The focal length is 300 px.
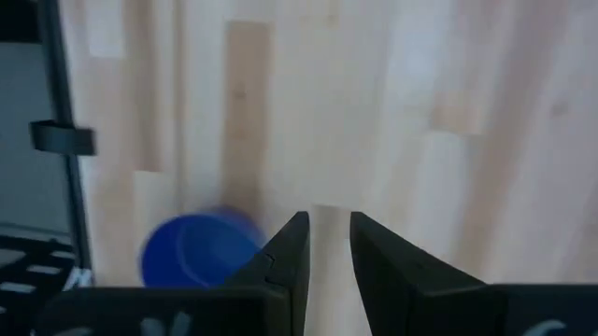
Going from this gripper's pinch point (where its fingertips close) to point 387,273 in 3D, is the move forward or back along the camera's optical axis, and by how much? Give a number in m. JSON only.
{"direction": "back", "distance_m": 0.038}

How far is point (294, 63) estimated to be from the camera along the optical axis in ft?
0.821

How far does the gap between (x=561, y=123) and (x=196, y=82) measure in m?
0.305

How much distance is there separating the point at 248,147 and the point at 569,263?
315 mm

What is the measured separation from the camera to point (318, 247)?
0.296m

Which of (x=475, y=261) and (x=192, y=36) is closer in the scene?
(x=192, y=36)

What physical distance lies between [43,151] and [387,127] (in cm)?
32.4

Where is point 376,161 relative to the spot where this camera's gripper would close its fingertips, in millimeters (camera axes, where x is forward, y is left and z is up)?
(158, -56, 25)

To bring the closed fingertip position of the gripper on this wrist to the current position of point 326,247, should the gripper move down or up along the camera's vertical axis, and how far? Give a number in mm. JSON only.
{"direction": "down", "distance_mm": 57}

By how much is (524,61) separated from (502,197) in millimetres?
114

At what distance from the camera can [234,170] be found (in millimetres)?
280

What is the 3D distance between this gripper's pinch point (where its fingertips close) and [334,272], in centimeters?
21.1

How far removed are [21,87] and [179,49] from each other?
154 mm

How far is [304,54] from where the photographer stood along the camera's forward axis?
24.8 centimetres

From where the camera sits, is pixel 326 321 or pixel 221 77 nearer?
pixel 221 77

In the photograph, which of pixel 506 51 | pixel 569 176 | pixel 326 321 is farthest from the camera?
pixel 326 321

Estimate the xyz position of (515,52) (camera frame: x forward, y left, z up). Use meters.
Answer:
(0.234, -0.168, 0.091)

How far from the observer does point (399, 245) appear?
0.078 metres

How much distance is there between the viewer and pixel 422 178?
0.268m

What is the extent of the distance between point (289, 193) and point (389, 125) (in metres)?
0.107

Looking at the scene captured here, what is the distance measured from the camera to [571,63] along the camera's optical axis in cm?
23.4

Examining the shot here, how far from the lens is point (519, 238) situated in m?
0.276

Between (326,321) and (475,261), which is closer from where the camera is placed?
(475,261)

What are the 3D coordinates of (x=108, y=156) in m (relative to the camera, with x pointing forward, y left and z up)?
(0.287, 0.182, 0.013)

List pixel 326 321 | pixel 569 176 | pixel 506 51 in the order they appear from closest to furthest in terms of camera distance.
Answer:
pixel 506 51 < pixel 569 176 < pixel 326 321

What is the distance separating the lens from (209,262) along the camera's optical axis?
30.9 cm

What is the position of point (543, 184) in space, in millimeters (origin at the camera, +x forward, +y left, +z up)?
(261, -211, -13)
